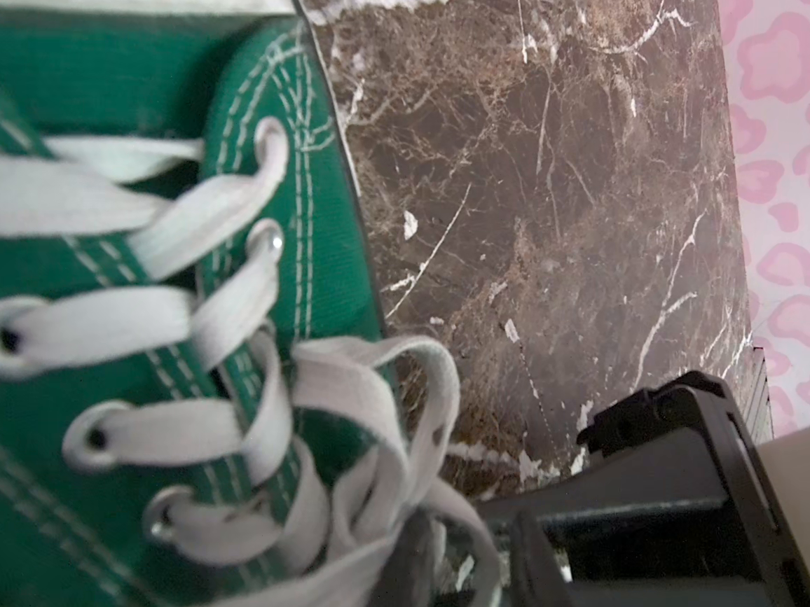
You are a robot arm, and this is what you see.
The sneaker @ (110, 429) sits 6.4cm from the gripper's fingertips.
